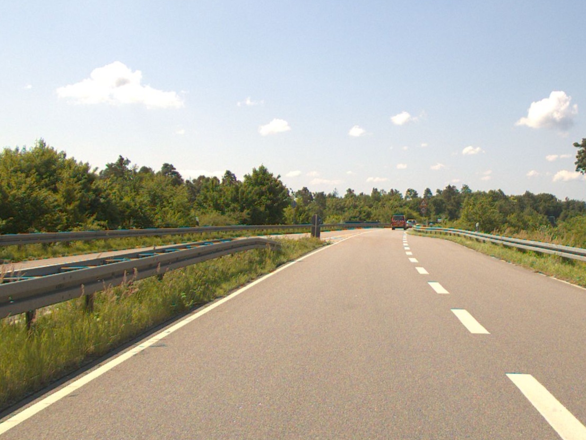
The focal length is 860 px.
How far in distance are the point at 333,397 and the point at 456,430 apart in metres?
1.36

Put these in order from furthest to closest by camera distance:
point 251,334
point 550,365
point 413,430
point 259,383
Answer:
point 251,334, point 550,365, point 259,383, point 413,430

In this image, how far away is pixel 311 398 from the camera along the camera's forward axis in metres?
7.23

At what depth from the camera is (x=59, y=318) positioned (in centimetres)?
1117

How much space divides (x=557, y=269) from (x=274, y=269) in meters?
7.82

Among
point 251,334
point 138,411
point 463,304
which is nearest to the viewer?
point 138,411

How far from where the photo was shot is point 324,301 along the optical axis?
50.4 ft

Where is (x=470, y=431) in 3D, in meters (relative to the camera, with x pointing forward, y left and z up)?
(6.15, -1.29, -1.46)

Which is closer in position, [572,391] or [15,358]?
[572,391]

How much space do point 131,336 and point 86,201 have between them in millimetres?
41988

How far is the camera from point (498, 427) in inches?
244

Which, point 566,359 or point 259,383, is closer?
point 259,383

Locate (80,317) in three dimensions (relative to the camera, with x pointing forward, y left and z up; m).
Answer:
(11.05, 2.63, -1.16)

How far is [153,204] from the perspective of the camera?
2300 inches

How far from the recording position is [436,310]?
13.9 m

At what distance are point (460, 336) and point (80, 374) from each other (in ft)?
16.2

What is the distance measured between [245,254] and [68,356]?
15.8m

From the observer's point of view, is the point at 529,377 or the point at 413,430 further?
the point at 529,377

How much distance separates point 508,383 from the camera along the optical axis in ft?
25.7

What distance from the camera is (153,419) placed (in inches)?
260

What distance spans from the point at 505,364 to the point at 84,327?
15.0 feet

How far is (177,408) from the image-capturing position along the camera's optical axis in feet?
22.6

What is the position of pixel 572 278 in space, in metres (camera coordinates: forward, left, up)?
(21.22, -7.10, -1.42)
